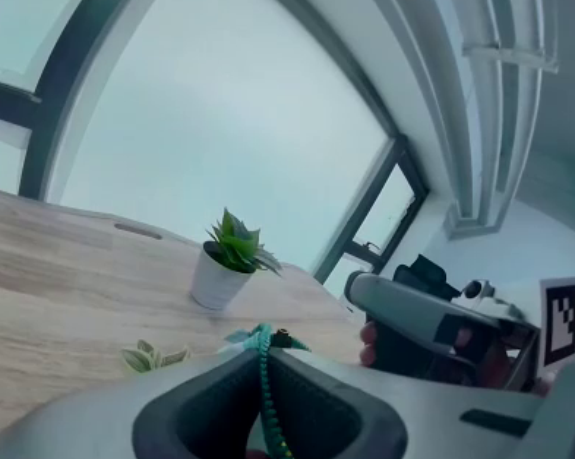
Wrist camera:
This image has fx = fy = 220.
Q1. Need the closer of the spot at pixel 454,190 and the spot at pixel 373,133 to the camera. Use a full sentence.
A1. In the comparison between the spot at pixel 454,190 and the spot at pixel 373,133, the closer to the camera is the spot at pixel 373,133.

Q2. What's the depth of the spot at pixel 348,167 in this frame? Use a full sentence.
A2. From the lens, the spot at pixel 348,167 is about 5 feet away.

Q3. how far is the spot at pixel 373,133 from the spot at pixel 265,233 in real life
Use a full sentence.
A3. The distance from the spot at pixel 265,233 to the spot at pixel 373,133 is 3 feet.

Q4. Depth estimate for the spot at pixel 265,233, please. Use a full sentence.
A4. From the lens, the spot at pixel 265,233 is about 4 feet away.

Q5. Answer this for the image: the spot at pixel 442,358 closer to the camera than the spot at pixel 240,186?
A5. Yes.

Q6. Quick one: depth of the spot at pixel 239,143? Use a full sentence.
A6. From the look of it, the spot at pixel 239,143 is 3 feet from the camera.

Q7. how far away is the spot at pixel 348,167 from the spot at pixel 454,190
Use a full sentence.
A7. distance from the spot at pixel 454,190 to the spot at pixel 348,167 is roughly 4 feet

